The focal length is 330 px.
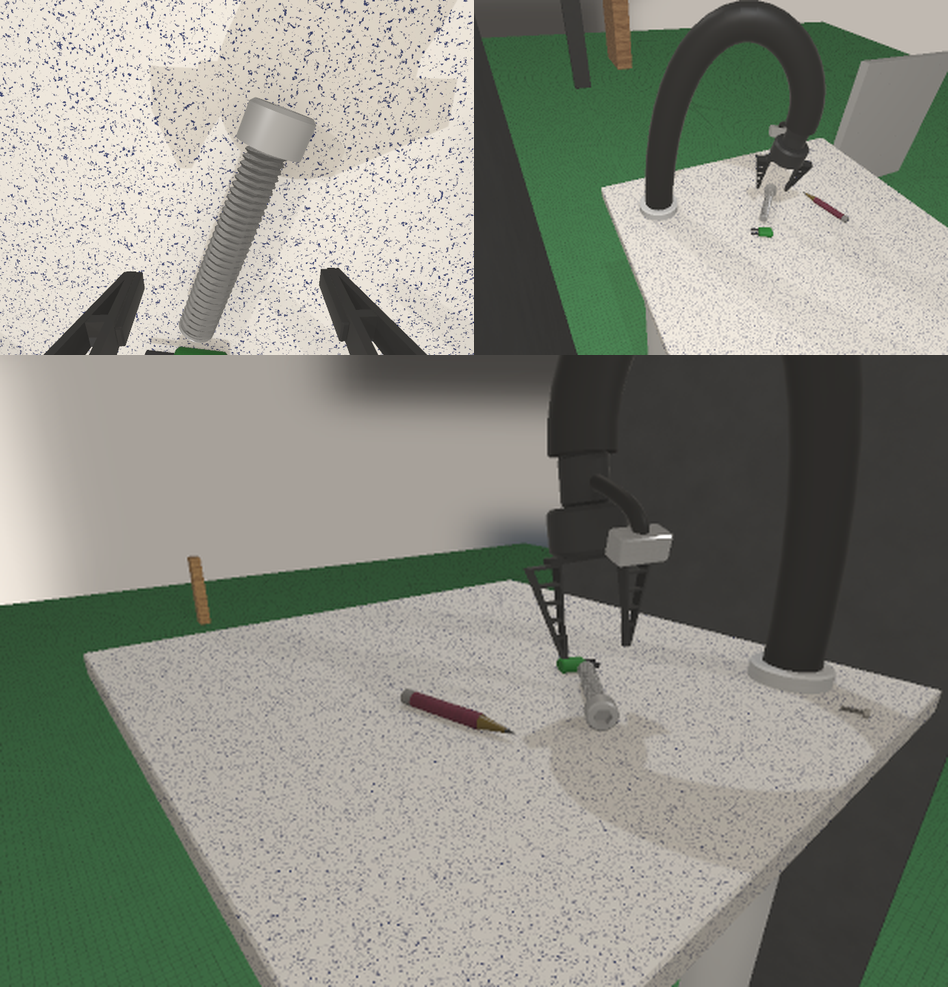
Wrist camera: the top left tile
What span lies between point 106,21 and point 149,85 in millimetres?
34

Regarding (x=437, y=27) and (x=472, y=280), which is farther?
(x=472, y=280)

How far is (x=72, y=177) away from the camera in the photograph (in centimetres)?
17.4

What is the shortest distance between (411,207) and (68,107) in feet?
0.590

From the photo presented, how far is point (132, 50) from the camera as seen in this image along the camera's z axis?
15.5 cm

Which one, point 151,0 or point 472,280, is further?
point 472,280

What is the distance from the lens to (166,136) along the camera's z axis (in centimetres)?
16.5

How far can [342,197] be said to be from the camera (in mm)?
165

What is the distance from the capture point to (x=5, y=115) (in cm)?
16.9

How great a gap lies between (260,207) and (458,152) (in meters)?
0.098

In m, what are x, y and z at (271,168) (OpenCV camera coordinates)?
(0.015, -0.004, 0.142)

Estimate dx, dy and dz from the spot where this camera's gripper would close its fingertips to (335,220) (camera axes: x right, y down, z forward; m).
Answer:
(0.052, -0.014, 0.053)

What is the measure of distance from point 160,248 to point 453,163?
0.155m

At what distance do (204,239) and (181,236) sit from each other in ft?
0.040

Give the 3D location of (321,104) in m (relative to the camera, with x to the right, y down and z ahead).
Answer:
(0.040, -0.034, 0.155)

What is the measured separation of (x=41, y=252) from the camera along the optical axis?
188 mm

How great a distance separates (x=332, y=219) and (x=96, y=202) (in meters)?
0.126

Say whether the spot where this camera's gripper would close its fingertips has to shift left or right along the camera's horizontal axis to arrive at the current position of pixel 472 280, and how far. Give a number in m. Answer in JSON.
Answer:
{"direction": "right", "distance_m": 0.125}

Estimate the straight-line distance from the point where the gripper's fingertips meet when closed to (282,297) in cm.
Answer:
7.8

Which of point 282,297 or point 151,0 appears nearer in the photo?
point 151,0

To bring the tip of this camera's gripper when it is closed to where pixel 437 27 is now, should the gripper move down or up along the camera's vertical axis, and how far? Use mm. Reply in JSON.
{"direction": "up", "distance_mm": 101}

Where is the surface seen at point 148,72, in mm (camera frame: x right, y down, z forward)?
(-43, -50, 157)

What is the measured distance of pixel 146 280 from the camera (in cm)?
18.7

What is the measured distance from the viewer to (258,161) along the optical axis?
0.459ft

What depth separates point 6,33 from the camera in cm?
15.8
